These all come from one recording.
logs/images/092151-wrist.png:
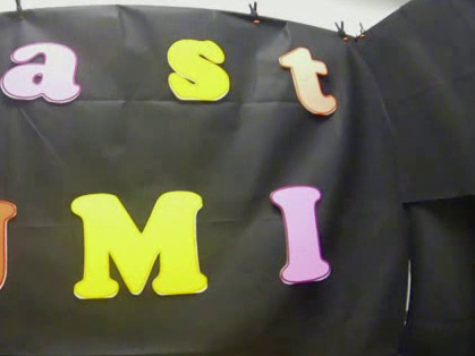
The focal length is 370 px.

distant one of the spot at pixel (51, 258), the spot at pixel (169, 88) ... spot at pixel (169, 88)
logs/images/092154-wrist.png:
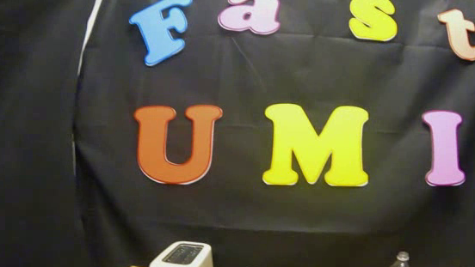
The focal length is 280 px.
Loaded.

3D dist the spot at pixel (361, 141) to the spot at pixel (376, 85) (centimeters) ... 22.1
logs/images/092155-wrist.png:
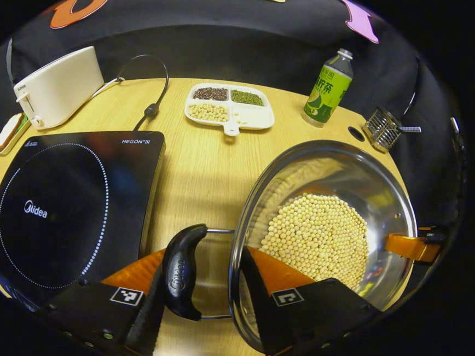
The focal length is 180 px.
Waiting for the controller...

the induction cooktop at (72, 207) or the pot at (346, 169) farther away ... pot
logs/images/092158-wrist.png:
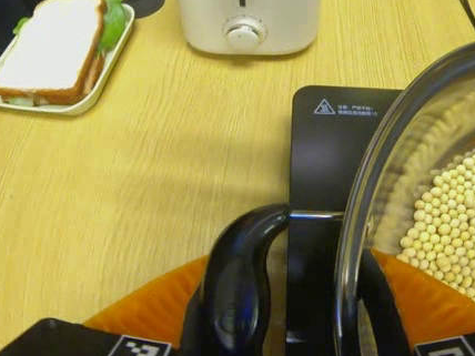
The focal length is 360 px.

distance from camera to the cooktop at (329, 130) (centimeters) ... 20.7
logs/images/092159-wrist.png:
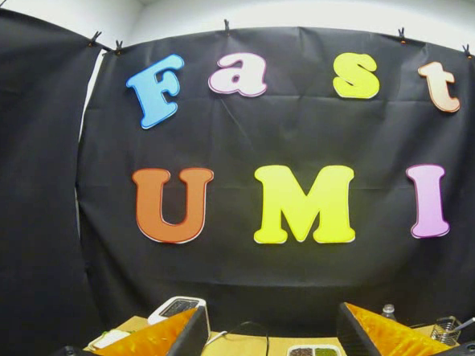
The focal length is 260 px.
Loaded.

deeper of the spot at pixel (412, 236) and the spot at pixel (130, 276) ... spot at pixel (130, 276)
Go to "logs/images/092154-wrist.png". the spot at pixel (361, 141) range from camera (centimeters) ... 79.4
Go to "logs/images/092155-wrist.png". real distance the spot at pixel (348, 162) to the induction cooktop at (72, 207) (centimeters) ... 31.9
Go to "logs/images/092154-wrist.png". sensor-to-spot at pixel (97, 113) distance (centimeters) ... 96.5
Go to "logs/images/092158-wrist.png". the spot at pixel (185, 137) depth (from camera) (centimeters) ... 26.6
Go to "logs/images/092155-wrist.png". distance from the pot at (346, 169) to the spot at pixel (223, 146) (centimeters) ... 18.0
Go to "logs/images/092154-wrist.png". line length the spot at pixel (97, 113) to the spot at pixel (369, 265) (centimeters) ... 115.6
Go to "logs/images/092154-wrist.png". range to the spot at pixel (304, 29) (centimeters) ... 86.5
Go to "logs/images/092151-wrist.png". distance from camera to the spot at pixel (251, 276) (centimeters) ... 92.2
